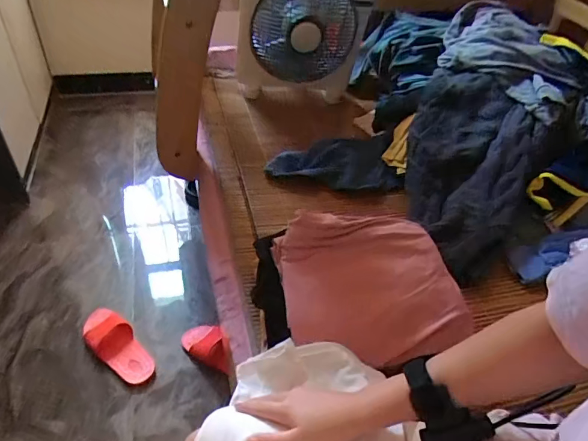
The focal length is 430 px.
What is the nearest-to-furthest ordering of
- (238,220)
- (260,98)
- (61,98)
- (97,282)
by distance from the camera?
(238,220) < (260,98) < (97,282) < (61,98)

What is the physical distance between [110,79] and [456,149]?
158.2cm

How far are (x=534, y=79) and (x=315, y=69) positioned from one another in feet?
1.771

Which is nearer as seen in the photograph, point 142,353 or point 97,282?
point 142,353

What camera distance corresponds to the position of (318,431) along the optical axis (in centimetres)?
43.0

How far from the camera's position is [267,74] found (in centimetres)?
120.7

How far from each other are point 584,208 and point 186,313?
0.937m

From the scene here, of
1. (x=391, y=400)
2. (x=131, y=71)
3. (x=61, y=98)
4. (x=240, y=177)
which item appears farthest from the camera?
(x=131, y=71)

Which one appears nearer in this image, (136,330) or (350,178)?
(350,178)

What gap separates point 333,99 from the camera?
1315 mm

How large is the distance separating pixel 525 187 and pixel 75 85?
1887 mm

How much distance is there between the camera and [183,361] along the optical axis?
3.301 ft

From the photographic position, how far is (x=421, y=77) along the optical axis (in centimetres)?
112.4

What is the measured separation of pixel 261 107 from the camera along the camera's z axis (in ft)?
4.159

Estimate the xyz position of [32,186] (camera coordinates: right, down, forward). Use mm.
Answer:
(-913, -118, 1503)

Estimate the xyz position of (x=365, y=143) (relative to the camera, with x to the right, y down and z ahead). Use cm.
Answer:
(17.2, -18.5, 103.4)

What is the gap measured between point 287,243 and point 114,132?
53.26 inches

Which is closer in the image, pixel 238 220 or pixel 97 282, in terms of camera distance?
pixel 238 220

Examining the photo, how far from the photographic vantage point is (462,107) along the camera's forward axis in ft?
3.183

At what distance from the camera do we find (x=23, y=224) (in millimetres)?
1277

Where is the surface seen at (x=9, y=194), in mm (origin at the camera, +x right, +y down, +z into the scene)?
(-824, -76, 1247)

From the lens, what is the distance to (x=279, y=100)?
129.3cm

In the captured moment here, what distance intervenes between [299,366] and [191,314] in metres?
0.631
